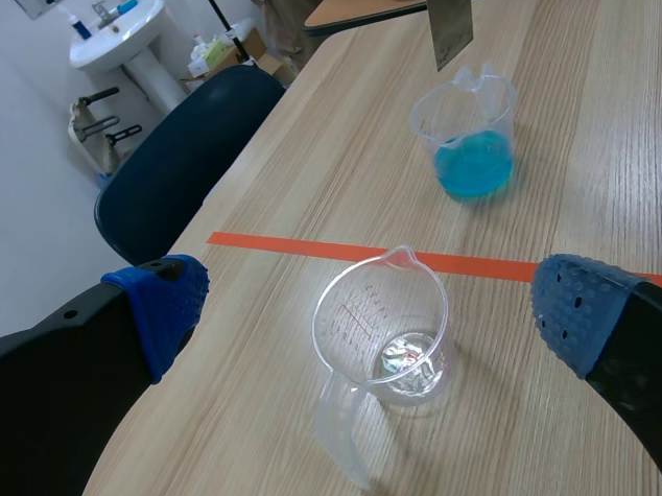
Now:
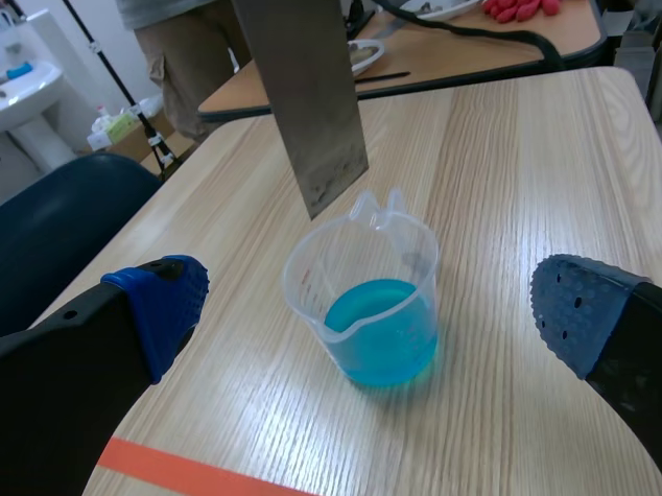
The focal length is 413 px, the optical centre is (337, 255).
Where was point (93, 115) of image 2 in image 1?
[191, 44]
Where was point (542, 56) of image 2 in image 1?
out of view
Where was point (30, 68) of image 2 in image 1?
[136, 2]
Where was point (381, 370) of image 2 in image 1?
[473, 179]
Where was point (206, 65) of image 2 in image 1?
out of view
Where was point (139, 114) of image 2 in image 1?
[234, 38]
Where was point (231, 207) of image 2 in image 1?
[349, 99]
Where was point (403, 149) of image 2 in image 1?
[492, 42]
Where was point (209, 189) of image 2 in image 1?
[328, 88]
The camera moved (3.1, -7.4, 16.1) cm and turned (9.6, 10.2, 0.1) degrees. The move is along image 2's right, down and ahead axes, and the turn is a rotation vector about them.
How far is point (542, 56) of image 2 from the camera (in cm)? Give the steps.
In image 1: out of view, so can't triangulate
Depth ≈ 53.7 cm
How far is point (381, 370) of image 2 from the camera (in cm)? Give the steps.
In image 1: (473, 179)
Lens distortion: small
Corrected for the turn = (473, 179) rotated by (-9.6, -10.2, -0.1) degrees = (394, 251)
Shift in y = 251 - 370 = -119 px
Pixels from centre = 251 - 255 = -4 px
Depth = (focal length * move down - pixels from centre * move ahead) / shift = (413 * (-7.4) - (-4) * 16.1) / (-119) = (-3056.2 - (-64.4)) / (-119) = -2991.8 / (-119) = 25.1 cm
